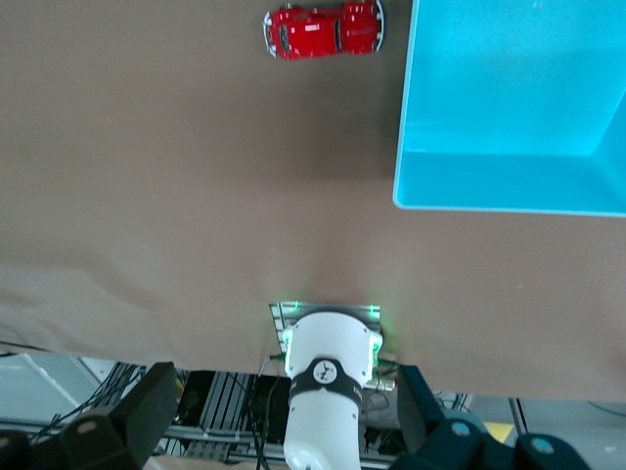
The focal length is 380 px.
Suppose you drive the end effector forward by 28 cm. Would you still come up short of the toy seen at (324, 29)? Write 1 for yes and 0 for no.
0
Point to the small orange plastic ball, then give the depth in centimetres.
I don't see a small orange plastic ball.
